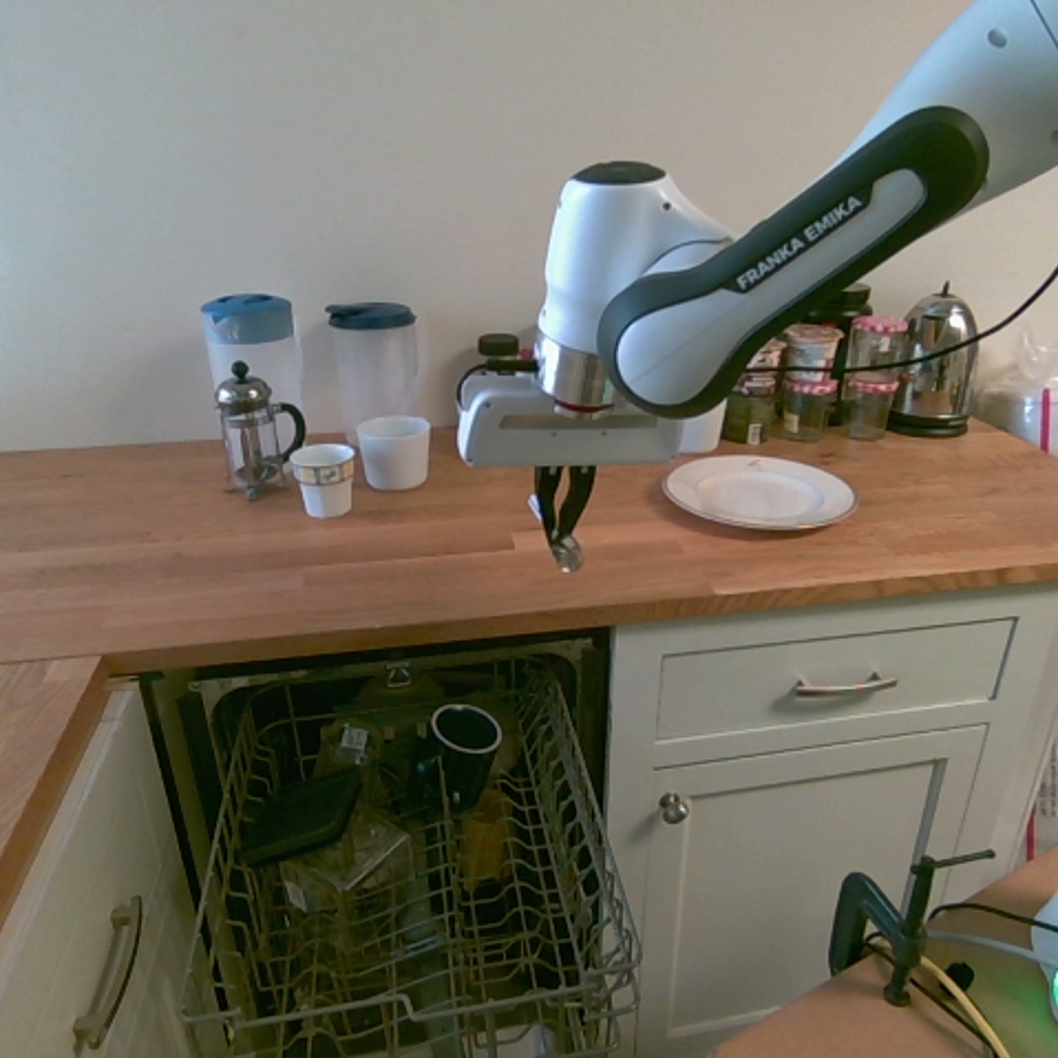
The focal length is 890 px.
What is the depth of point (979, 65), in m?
0.490
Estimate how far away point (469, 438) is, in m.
0.758
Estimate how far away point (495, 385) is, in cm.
74.3
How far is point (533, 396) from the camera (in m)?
0.745
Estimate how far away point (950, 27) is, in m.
0.516
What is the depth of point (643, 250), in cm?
65.8
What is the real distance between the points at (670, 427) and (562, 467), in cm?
10.3
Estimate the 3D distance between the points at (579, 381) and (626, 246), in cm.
11.4
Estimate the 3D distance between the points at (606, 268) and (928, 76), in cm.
23.8
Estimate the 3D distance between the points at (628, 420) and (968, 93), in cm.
36.1
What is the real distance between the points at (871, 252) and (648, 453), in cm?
31.4
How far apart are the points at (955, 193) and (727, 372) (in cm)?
16.2
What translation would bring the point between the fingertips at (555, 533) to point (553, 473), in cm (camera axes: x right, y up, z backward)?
-0.4, 5.5, 6.1
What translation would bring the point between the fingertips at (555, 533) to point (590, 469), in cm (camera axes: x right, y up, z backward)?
3.1, 5.9, 5.5
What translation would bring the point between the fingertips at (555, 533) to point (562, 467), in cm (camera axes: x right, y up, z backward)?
0.4, 6.0, 6.3
